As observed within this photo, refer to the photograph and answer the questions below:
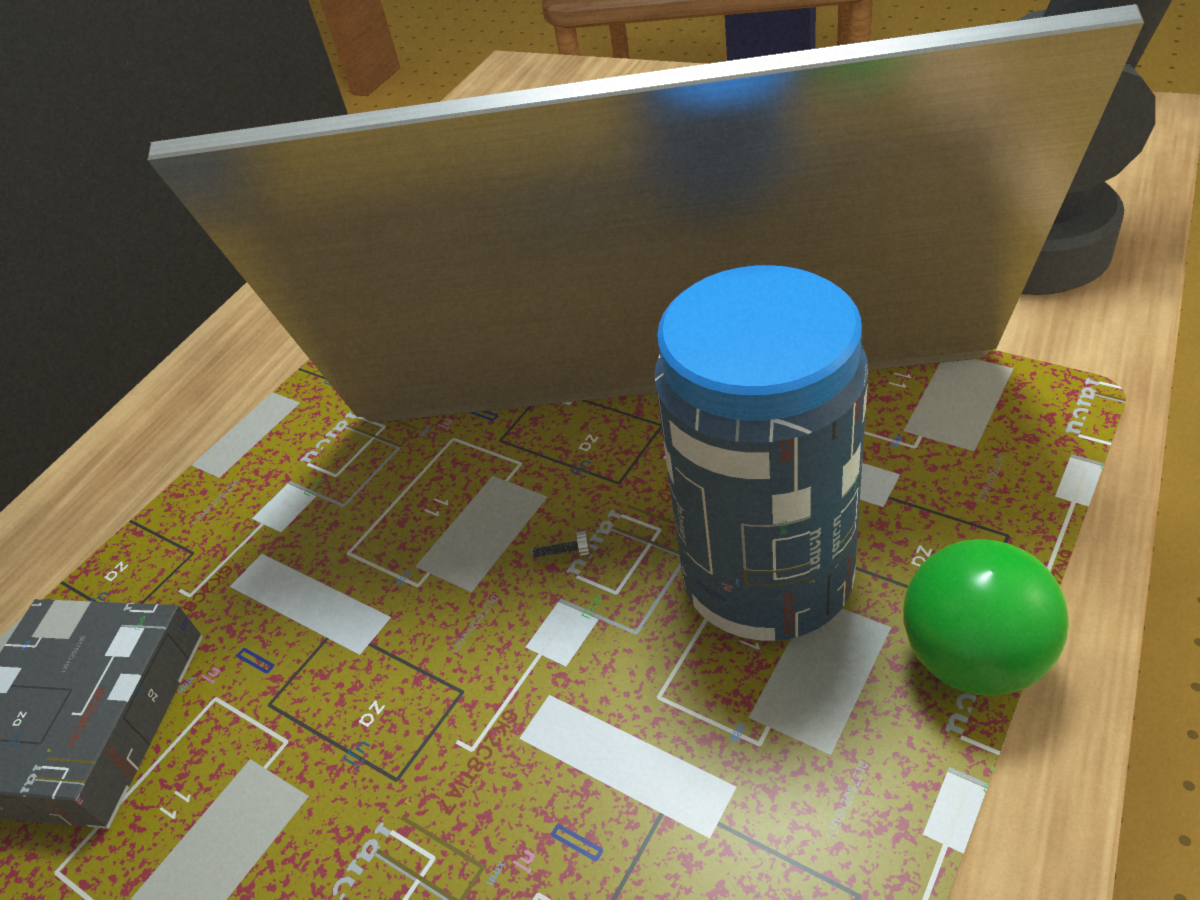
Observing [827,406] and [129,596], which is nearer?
[827,406]

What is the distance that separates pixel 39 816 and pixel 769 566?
30.1 cm

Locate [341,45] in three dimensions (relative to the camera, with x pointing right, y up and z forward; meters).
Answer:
(-0.570, 0.893, 2.170)

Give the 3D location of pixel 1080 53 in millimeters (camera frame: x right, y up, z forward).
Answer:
(155, 128, 317)

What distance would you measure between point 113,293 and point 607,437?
51.1 cm

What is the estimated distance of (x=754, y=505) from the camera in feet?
1.10

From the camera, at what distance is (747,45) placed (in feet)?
6.13

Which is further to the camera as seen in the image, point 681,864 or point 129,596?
point 129,596

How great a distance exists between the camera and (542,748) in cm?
38.2

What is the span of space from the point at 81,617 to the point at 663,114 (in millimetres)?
324

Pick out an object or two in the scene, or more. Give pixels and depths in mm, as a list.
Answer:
- ball (985, 617): 336 mm
- bolt (565, 547): 441 mm

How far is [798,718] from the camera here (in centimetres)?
37.6

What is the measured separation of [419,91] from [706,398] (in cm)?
211.8

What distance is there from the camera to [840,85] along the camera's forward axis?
12.79 inches

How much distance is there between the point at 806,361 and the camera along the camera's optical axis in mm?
308

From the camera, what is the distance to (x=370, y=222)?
0.38m

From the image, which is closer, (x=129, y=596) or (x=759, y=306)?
(x=759, y=306)

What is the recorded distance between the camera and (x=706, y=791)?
36.1 cm
